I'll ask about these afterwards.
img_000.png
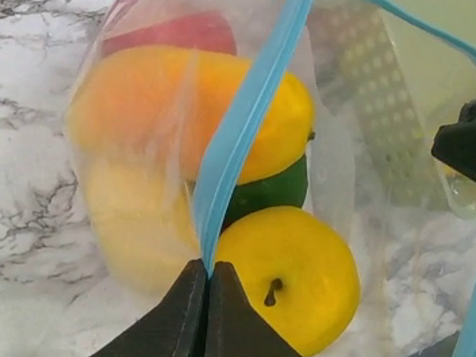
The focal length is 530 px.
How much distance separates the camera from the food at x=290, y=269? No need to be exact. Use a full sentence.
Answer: The food at x=290, y=269 is at a depth of 245 millimeters.
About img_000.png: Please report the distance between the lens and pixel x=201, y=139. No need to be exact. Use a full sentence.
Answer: Along the camera's viewing axis, pixel x=201, y=139 is 233 millimeters out.
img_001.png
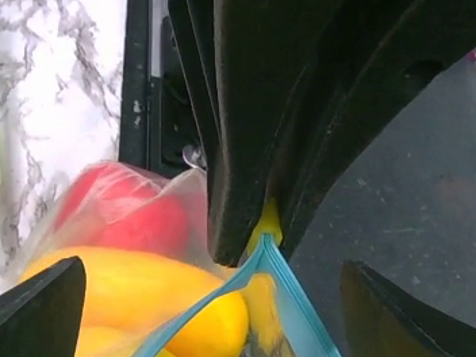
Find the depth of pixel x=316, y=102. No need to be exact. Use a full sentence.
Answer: Pixel x=316, y=102 lies at roughly 109 millimeters from the camera.
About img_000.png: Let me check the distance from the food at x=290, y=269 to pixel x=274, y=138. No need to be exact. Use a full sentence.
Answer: The distance of the food at x=290, y=269 from pixel x=274, y=138 is about 62 millimeters.
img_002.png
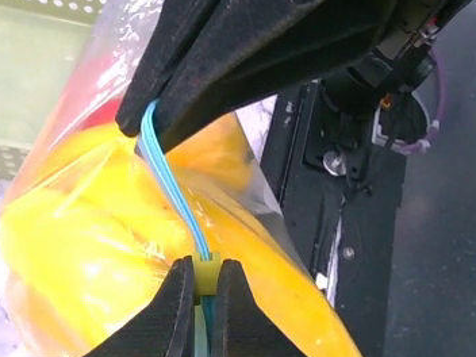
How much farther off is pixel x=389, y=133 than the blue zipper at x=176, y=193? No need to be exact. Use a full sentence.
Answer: Relative to the blue zipper at x=176, y=193, pixel x=389, y=133 is further back by 448 millimeters.
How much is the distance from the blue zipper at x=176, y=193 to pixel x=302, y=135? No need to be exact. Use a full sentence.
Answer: A straight line from the blue zipper at x=176, y=193 to pixel x=302, y=135 would be 429 millimeters long.
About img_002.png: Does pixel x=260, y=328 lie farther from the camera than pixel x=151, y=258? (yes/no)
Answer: No.
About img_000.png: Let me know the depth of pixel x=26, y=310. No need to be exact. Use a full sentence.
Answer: Looking through the camera, pixel x=26, y=310 is about 354 millimeters away.
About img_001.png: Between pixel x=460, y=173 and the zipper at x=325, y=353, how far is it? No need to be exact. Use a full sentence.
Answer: In the real scene, the zipper at x=325, y=353 and pixel x=460, y=173 are separated by 610 millimeters, point to point.
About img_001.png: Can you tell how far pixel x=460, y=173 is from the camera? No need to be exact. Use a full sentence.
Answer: Seen from the camera, pixel x=460, y=173 lies at a depth of 696 millimeters.
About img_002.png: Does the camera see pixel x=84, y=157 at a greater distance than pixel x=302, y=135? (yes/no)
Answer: No.
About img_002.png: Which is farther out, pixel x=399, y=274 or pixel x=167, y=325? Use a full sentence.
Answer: For pixel x=399, y=274 versus pixel x=167, y=325, the deeper object is pixel x=399, y=274.
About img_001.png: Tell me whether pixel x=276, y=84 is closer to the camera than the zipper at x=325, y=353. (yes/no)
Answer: Yes.
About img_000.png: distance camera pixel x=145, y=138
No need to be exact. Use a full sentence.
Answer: The camera sees pixel x=145, y=138 at a depth of 246 millimeters.
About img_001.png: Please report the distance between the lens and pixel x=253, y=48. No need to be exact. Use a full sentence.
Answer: Pixel x=253, y=48 lies at roughly 91 millimeters from the camera.
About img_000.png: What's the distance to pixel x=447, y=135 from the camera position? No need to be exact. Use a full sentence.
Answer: Pixel x=447, y=135 has a depth from the camera of 190 millimeters.
